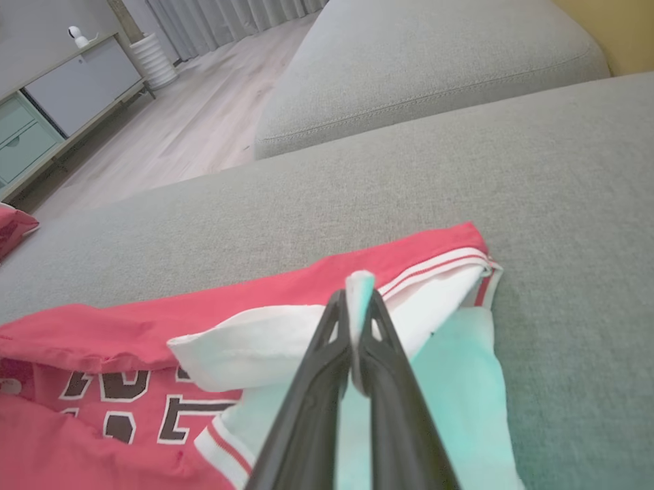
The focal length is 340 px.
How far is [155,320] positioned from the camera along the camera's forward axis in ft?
0.708

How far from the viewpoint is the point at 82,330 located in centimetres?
23.4

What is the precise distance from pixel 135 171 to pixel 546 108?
6.213ft

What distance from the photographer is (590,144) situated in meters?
0.230

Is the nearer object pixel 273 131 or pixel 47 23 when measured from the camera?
pixel 273 131

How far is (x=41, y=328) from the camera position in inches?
9.64

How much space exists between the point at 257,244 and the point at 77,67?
2.740 metres

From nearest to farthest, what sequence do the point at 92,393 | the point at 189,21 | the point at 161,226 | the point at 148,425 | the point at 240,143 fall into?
the point at 148,425, the point at 92,393, the point at 161,226, the point at 240,143, the point at 189,21

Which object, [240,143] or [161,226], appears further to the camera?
[240,143]

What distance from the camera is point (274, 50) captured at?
2614 millimetres

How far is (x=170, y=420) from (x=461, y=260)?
181mm

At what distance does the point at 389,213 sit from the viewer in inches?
9.61

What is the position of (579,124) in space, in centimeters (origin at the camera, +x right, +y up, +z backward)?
(19.7, 9.5, -25.2)

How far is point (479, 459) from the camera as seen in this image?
0.389 feet

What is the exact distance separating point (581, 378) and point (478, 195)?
0.132 meters

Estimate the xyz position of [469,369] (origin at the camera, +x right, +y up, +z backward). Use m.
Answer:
(0.063, -0.055, -0.139)

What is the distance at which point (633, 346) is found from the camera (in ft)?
0.433

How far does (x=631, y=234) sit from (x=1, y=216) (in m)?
0.731

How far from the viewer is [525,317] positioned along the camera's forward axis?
6.19 inches

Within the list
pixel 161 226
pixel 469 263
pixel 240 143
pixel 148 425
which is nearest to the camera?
pixel 469 263

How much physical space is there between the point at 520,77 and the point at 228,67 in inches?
109.00

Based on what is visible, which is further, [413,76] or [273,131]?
[273,131]

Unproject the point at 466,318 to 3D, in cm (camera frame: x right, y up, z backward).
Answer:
(6.8, -3.6, -15.5)
